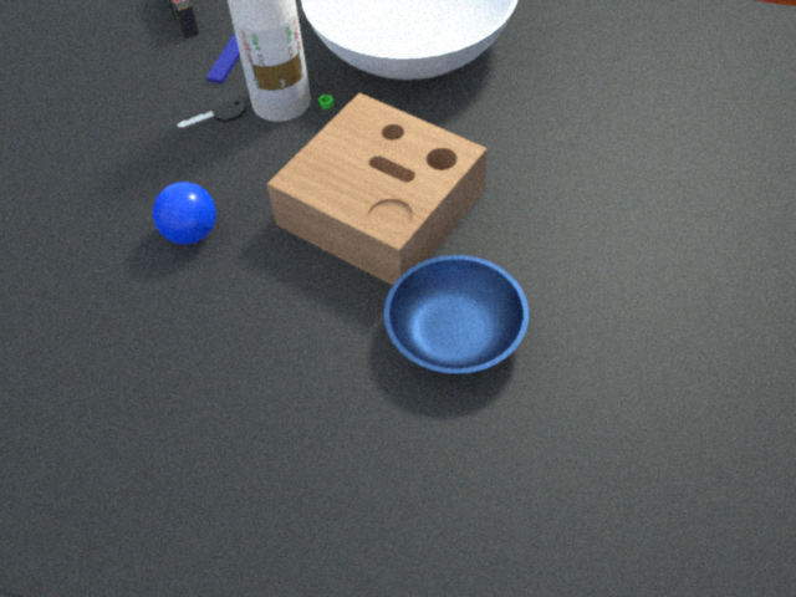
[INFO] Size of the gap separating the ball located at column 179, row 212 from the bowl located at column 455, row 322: 13cm
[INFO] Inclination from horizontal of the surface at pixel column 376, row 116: 0 deg
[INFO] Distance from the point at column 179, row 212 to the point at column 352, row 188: 11cm
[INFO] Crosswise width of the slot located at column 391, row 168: 1cm
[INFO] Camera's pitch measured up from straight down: 36 deg
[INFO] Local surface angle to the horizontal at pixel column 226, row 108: 0 deg
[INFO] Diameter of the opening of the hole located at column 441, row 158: 2cm
